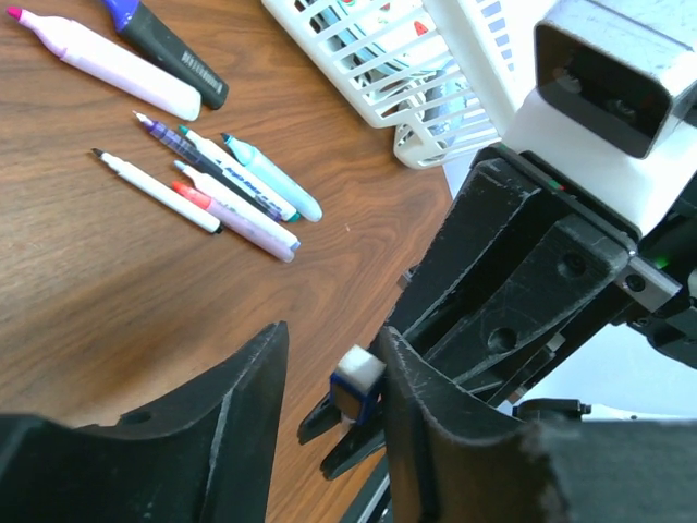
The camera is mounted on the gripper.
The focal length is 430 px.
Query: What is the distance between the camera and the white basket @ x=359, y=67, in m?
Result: About 0.393 metres.
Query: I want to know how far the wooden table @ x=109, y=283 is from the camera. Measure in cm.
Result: About 23.1 centimetres.
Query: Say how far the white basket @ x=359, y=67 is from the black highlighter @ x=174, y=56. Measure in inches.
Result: About 7.0 inches.
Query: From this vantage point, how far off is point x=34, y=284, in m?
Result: About 0.203 metres.
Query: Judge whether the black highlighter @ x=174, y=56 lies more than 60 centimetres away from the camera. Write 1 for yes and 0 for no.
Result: 0
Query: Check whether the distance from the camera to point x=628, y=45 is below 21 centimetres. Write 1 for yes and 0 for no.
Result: 1
